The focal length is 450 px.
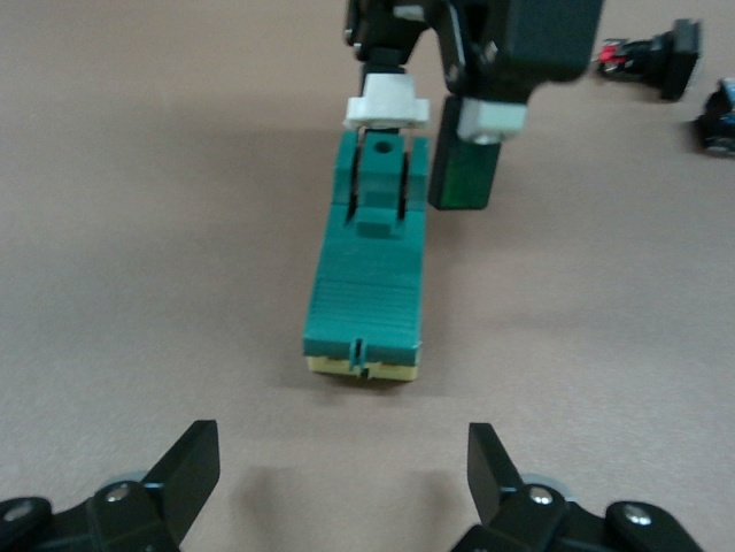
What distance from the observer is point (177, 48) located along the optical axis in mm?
341

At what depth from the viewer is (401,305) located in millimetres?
166

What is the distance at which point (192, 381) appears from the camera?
7.07 inches

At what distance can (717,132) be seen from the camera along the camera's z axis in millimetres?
266

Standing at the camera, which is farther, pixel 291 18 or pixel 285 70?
pixel 291 18

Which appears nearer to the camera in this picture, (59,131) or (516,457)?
(516,457)

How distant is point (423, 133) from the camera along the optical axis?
0.278m

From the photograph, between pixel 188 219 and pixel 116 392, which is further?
pixel 188 219

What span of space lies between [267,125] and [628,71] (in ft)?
0.837

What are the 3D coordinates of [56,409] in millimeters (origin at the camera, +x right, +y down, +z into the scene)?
(-123, 50, 172)

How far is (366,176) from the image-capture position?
0.185 meters

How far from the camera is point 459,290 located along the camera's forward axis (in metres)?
0.207

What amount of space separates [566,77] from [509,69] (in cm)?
1.6

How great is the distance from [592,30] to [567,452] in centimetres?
13.8

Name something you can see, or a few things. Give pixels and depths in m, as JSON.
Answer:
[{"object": "switch", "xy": [369, 293], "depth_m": 0.169}]

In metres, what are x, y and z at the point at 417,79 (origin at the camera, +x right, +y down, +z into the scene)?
(0.033, -0.143, 0.315)

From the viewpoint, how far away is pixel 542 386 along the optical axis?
0.587ft

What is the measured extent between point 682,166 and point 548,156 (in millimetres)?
79
